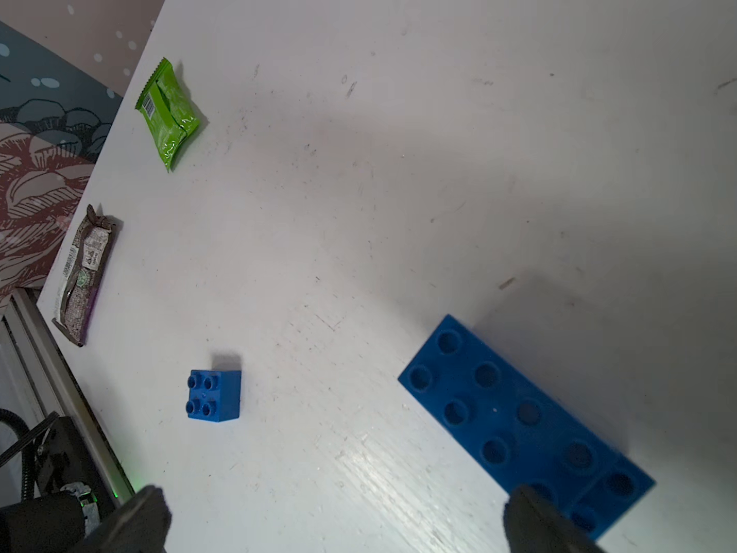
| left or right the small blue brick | left |
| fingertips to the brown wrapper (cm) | 36.4 |
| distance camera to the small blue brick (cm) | 23.8 |
